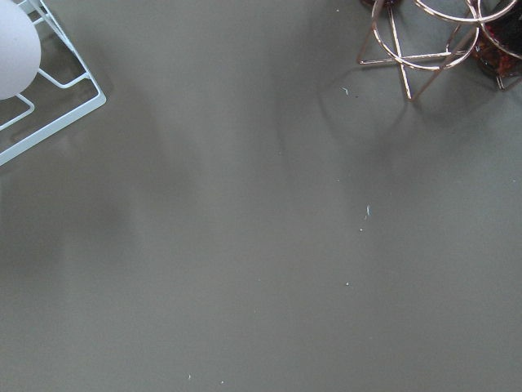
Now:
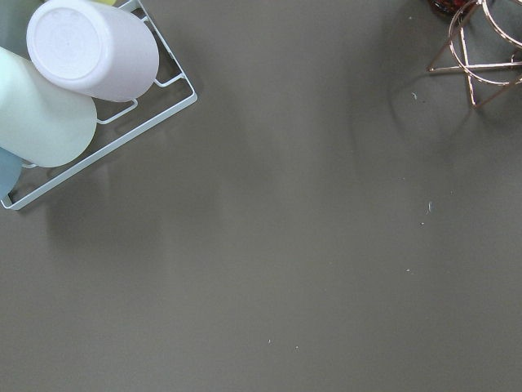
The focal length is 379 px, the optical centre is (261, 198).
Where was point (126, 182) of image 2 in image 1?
[22, 197]
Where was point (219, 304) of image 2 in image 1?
[130, 336]
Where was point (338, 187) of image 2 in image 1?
[266, 193]
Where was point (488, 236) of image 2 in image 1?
[434, 240]
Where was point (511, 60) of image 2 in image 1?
[446, 50]
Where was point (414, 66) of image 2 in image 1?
[344, 60]
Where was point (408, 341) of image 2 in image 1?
[351, 367]
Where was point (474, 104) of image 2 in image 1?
[410, 97]
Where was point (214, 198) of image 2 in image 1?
[124, 212]
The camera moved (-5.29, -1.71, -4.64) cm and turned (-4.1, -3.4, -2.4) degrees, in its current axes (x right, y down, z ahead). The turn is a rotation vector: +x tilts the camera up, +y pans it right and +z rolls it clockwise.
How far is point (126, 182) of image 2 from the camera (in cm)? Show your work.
In image 1: (22, 197)
Lens distortion: small
Without the rotation = (22, 197) rotated by (4.1, 3.4, 2.4) degrees = (52, 161)
Disparity in x = 52 - 126 = -74 px
Pixels from centre = 52 - 261 = -209 px
Depth = (focal length * move right - pixels from centre * move ahead) / disparity = (379 * (-5.29) - (-209) * (-4.64)) / (-74) = (-2004.91 - 969.76) / (-74) = -2974.67 / (-74) = 40.2 cm
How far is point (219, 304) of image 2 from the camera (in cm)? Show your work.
In image 1: (130, 336)
Lens distortion: small
Without the rotation = (130, 336) rotated by (4.1, 3.4, 2.4) degrees = (152, 299)
Disparity in x = 152 - 219 = -67 px
Pixels from centre = 152 - 261 = -109 px
Depth = (focal length * move right - pixels from centre * move ahead) / disparity = (379 * (-5.29) - (-109) * (-4.64)) / (-67) = (-2004.91 - 505.76) / (-67) = -2510.67 / (-67) = 37.5 cm
